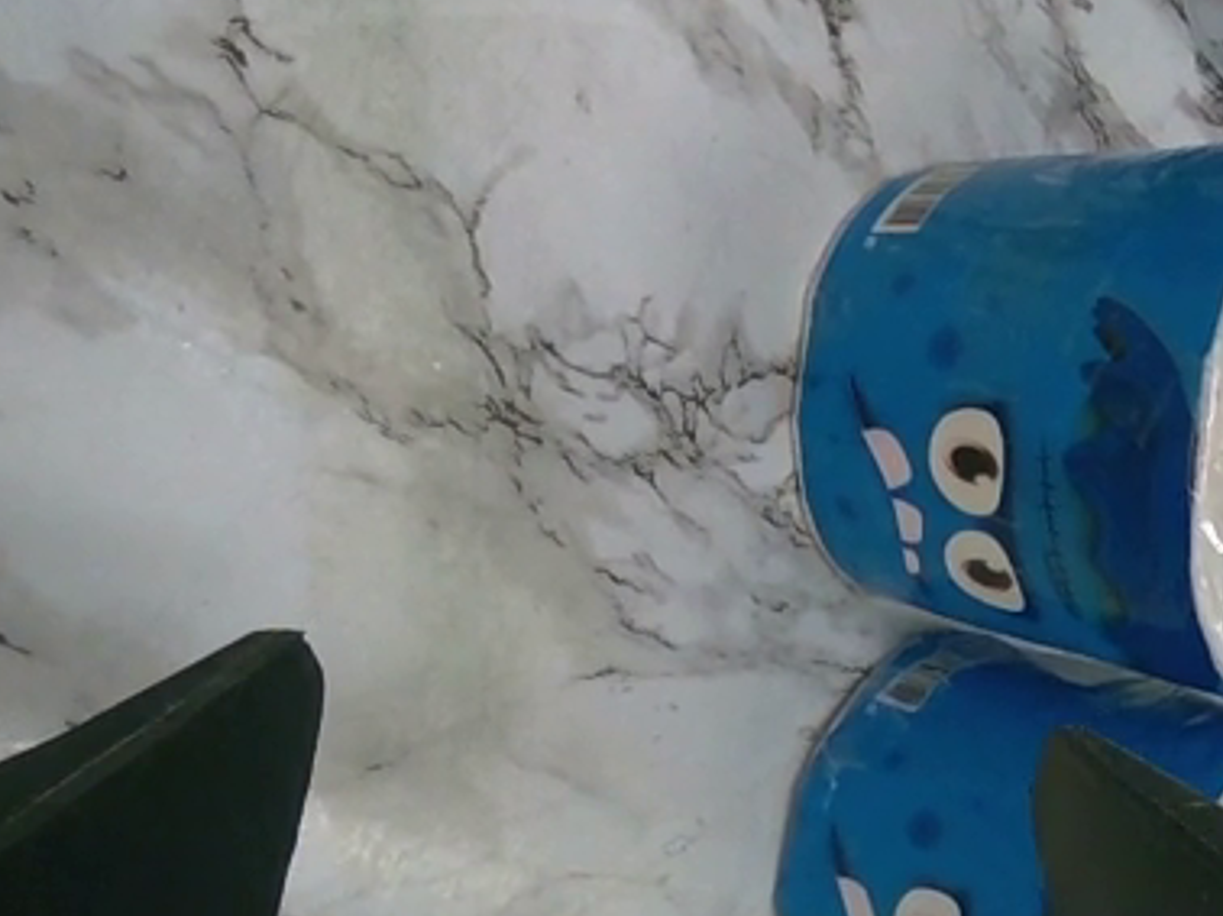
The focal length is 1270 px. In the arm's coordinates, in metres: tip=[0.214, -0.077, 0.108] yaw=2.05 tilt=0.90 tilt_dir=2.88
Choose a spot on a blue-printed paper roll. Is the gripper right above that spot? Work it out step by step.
Blue-printed paper roll: at (910, 875)
Spot straight below the gripper: (304, 597)
Offset right in the image ≈ 0.117 m
Offset up in the image ≈ -0.077 m
Image right, in the arm's axes = (cos(yaw), sin(yaw)) = (cos(2.05), sin(2.05)) = (-0.461, 0.887)
Image up, in the arm's axes = (-sin(yaw), cos(yaw)) = (-0.887, -0.461)
Move = offset right · image right + offset up · image up = 0.117 · (-0.461, 0.887) + (-0.077) · (-0.887, -0.461) = (0.014, 0.139) m
New position = tip + move = (0.214, -0.077) + (0.014, 0.139) = (0.228, 0.062) m
Length of the move = √(0.014² + 0.139²) = 0.140 m
Lined up (within 0.02 m)? 0.140 ≥ 0.02, so no
